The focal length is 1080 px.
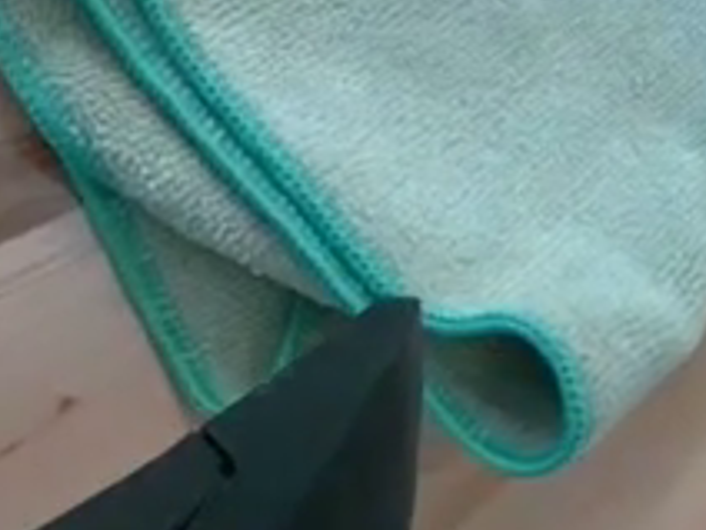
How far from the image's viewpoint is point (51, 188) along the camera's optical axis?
0.206 meters

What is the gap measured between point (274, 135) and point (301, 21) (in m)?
0.028

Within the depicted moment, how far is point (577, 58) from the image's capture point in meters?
0.243

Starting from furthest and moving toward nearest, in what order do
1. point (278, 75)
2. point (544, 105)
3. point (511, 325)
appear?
point (544, 105) → point (278, 75) → point (511, 325)

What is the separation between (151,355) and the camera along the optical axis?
0.699 feet

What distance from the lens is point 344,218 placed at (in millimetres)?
201

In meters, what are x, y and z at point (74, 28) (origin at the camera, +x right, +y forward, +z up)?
(-0.049, 0.200, 0.043)

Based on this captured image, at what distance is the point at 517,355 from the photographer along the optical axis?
0.199 m

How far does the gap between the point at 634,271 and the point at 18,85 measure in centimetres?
12.5

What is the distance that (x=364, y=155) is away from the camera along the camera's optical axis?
0.692 feet

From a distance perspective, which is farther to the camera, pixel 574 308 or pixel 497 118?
pixel 497 118

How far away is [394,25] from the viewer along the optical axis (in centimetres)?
22.5

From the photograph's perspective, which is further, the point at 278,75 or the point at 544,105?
the point at 544,105

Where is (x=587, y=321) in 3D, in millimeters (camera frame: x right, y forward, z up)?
(44, 201, -11)

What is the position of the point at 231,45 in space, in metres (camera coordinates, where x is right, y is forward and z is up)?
(-0.023, 0.208, 0.042)

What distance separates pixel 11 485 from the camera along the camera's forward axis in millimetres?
202

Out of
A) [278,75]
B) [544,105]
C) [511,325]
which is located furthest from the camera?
[544,105]

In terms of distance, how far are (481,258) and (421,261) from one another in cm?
1.4

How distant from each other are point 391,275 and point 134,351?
2.00 inches

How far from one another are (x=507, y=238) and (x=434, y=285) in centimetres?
2.4

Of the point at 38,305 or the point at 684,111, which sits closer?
the point at 38,305

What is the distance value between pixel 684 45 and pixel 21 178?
6.02 inches

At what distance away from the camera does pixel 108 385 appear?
21.0 cm
